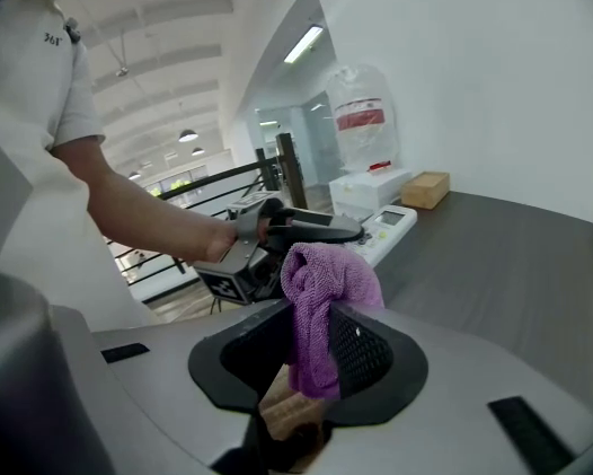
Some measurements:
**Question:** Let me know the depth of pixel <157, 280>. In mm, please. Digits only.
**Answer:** 1755

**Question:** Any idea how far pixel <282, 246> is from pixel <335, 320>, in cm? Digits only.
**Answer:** 11.0

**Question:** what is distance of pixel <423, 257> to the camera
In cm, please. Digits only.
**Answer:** 31.3

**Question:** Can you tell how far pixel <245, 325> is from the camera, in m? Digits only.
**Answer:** 0.077

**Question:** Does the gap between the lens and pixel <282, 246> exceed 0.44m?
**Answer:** no

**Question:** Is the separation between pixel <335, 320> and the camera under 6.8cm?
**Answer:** no

